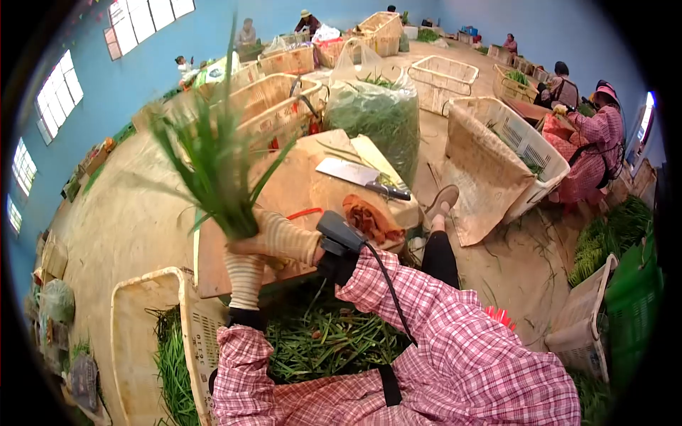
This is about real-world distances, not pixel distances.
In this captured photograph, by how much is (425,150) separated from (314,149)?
33.73 inches

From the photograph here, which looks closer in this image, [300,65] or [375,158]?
[375,158]

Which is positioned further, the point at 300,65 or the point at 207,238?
the point at 300,65

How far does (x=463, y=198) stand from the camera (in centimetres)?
100.7

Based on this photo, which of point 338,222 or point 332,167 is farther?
point 332,167

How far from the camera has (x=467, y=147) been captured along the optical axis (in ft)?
3.051

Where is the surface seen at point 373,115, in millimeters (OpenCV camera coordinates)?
(132, -405, 784)

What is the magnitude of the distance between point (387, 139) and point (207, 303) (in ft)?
2.942

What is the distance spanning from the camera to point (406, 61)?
281.0cm

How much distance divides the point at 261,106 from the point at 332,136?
27.10 inches

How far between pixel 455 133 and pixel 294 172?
2.854 feet

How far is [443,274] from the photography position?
30.43 inches

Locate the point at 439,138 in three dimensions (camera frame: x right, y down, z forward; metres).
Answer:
(0.698, -0.561, 1.348)

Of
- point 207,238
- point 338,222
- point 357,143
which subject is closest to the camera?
point 338,222

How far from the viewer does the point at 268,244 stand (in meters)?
0.303

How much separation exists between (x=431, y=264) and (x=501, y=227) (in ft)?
1.704

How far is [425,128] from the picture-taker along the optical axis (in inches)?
56.54

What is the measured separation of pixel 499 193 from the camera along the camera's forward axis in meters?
0.811

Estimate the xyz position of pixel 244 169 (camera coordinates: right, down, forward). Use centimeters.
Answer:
(-13.9, -7.1, 29.0)

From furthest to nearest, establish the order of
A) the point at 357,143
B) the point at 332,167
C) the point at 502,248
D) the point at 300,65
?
the point at 300,65
the point at 502,248
the point at 357,143
the point at 332,167

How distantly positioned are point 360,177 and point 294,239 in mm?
352

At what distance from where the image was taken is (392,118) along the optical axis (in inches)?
30.90

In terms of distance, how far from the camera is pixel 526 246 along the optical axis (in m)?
0.837
